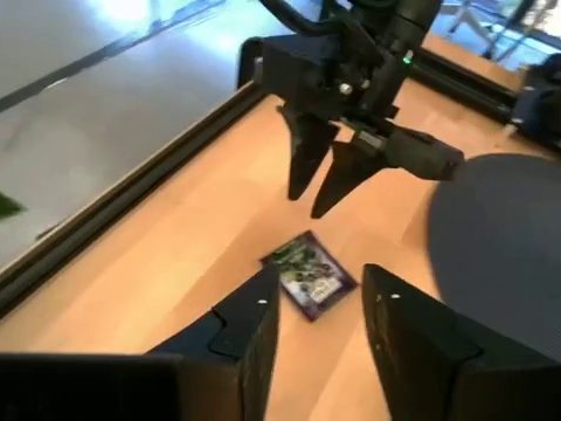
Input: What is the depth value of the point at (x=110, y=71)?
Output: 188.9 centimeters
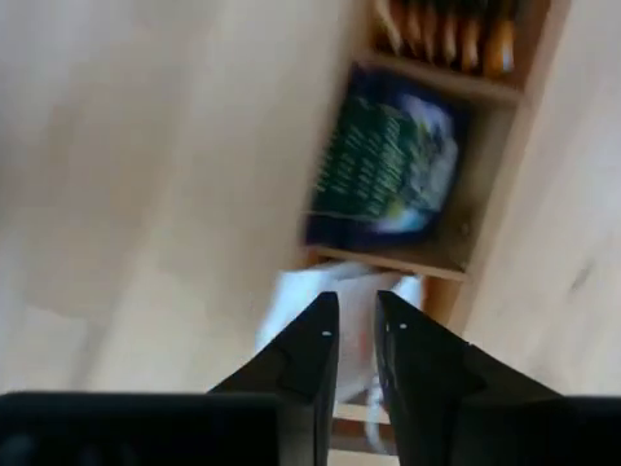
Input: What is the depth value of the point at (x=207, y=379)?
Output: 24.0 centimeters
